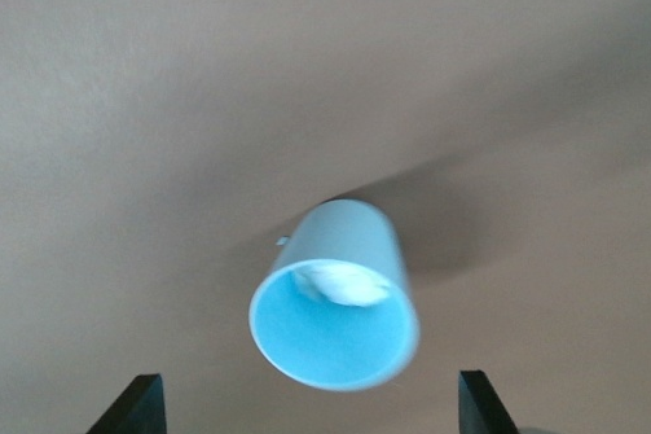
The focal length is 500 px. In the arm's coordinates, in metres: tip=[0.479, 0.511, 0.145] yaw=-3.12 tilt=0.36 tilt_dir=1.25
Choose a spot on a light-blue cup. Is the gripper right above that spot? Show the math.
Light-blue cup: pixel (334, 323)
Going straight down, the gripper lands at: (342, 255)
Error right in the picture ≈ -0.009 m
Error up in the picture ≈ -0.063 m
Picture right, in the arm's axes = (cos(yaw), sin(yaw)) = (cos(-3.12), sin(-3.12)) = (-1.000, -0.022)
Picture up, in the arm's axes = (-sin(yaw), cos(yaw)) = (0.022, -1.000)
Move = error right × picture right + error up × picture up = -0.009 × (-1.000, -0.022) + (-0.063) × (0.022, -1.000) = (0.008, 0.063) m
Target = tip + move = (0.479, 0.511) + (0.008, 0.063) = (0.487, 0.574) m
Distance to move = √(0.008² + 0.063²) = 0.064 m
Lined up (within 0.02 m)? 0.064 ≥ 0.02, so no
